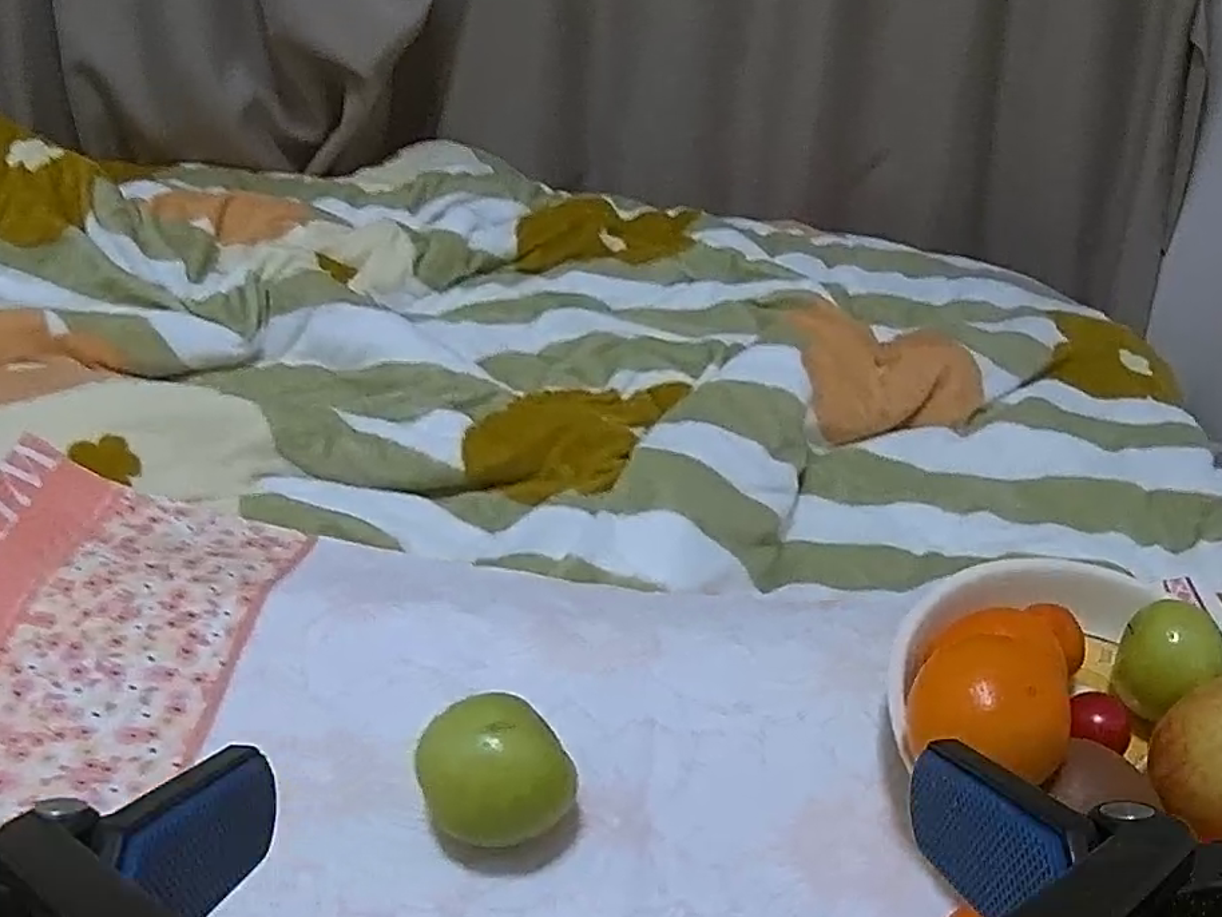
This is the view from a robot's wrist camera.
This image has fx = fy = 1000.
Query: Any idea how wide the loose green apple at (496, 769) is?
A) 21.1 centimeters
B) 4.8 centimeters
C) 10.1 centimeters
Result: B)
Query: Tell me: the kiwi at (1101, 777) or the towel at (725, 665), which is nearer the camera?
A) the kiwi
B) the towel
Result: A)
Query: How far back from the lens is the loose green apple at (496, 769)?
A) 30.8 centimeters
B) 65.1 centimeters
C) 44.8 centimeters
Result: A)
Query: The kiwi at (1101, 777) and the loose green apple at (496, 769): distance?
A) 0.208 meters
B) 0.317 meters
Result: A)
